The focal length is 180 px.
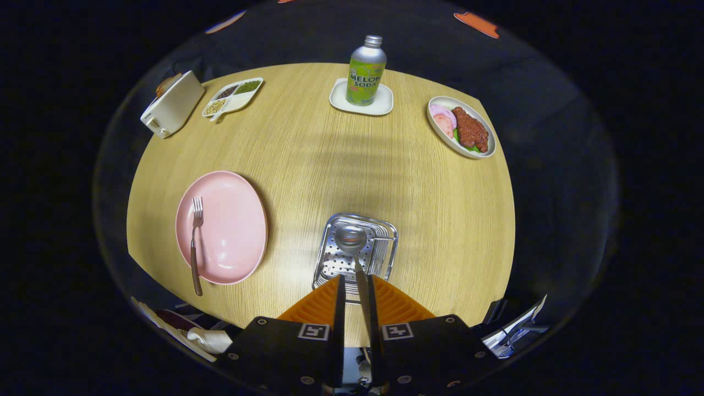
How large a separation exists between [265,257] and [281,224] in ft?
0.212

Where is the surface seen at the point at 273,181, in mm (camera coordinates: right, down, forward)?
(-135, -46, 269)

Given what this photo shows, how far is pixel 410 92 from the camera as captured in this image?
1.137ft

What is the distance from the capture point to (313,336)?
0.057m

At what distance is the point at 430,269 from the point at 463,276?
0.261ft

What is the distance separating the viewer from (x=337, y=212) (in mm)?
269

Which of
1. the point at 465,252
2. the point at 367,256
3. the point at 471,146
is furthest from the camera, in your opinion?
the point at 471,146

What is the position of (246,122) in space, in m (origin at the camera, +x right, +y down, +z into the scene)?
(-0.231, -0.200, 0.286)

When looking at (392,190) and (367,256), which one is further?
(392,190)

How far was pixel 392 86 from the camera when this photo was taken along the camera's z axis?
1.132 ft

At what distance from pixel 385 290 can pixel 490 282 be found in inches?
12.50

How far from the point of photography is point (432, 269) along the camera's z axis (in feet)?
0.850

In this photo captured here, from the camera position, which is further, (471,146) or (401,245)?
(471,146)

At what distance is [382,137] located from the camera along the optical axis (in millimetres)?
306

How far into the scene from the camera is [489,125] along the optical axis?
358 mm

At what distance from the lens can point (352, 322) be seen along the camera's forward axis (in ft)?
0.742

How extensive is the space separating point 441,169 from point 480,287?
0.283m

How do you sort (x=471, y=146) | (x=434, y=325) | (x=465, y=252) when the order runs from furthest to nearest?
1. (x=471, y=146)
2. (x=465, y=252)
3. (x=434, y=325)

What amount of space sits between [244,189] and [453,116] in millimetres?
458

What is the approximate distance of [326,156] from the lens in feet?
0.943

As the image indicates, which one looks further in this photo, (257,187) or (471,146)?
(471,146)

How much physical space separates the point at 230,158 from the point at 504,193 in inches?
23.18

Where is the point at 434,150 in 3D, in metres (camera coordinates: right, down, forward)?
(0.152, -0.122, 0.312)
